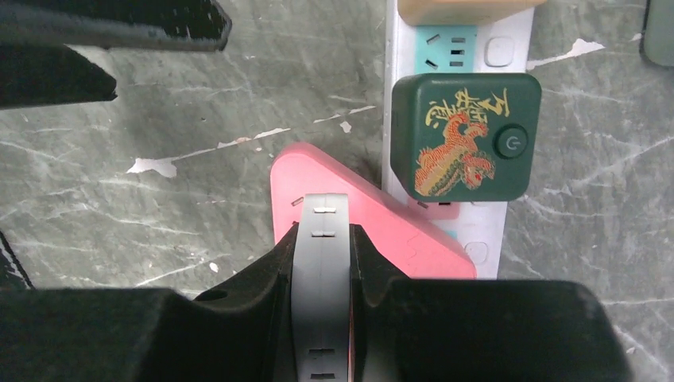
In this picture, how far from the camera is the spot at pixel <494, 96> (meters)? Round it.
0.14 m
Say which is more distant from the camera: the spot at pixel <284, 113> or the spot at pixel <186, 37>.
the spot at pixel <284, 113>
What is the depth value of the spot at pixel <582, 237> (meters)? Round it.
0.26 m
Compute the depth difference, the spot at pixel <151, 97> minus the spot at pixel <276, 299>. I need it in meters. Round it.
0.14 m
What distance is the spot at pixel <151, 92> from the camera at (meters)? Round it.
0.22 m
what is distance between the spot at pixel <151, 92> and the spot at pixel <276, 299>
I need it in meters. Round it.
0.19 m
Based on this photo, what's the distance between the spot at pixel <582, 237> and the spot at pixel <151, 97> (meters)? Round it.
0.33 m
